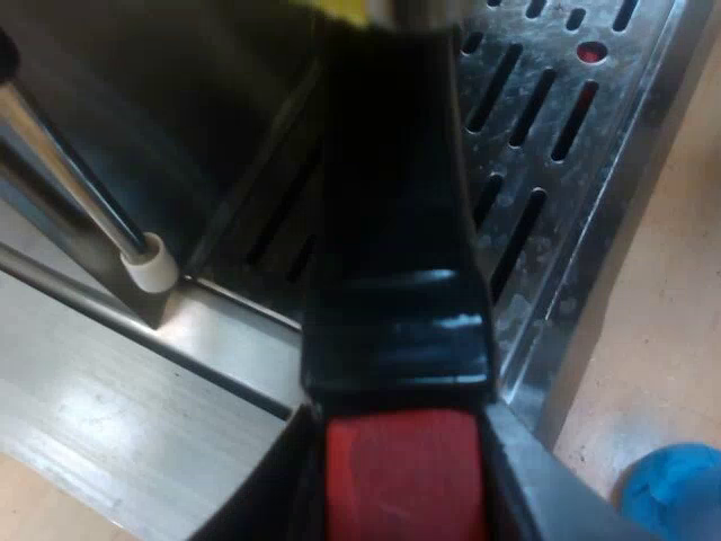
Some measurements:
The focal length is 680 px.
The surface at <667, 42> is how far from the camera? Reply in plain English.
Somewhere near 10.0 inches.
Distance of the surface at <593, 405> from the lens? Reply in plain English.
Close to 10.3 inches.
How far from the camera would you say the surface at <246, 519> is? Reply in plain English.
The surface at <246, 519> sits about 3.1 inches away.
Next: the surface at <582, 109> or the surface at <370, 343>, which is closer to the camera? Reply in plain English.
Looks like the surface at <370, 343>.
how far the surface at <536, 401> from the surface at <603, 413>
Reply in plain English.
Just about 2.4 inches.
Which object has the greater depth, the surface at <536, 401> or the surface at <603, 413>? Reply in plain English.
The surface at <603, 413>.
